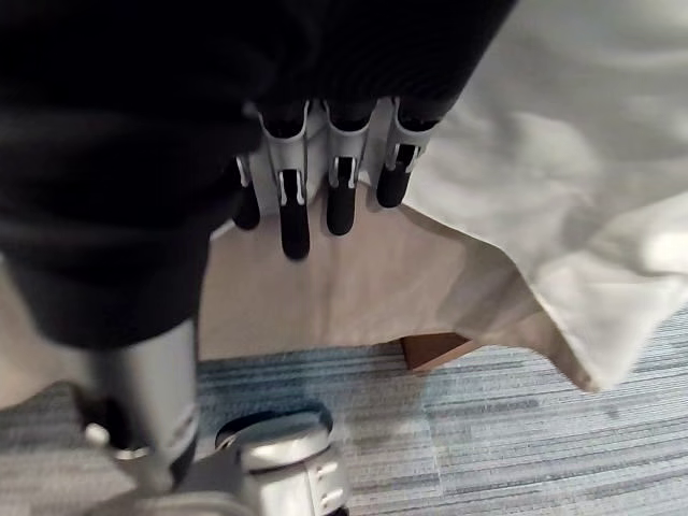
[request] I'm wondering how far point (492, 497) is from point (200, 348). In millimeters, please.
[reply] 718
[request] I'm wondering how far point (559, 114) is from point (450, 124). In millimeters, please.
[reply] 49
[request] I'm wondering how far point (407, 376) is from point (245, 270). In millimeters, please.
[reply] 614
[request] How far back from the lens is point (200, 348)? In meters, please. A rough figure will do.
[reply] 0.21
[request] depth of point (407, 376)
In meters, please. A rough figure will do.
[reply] 0.73
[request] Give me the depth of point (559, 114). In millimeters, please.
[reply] 158
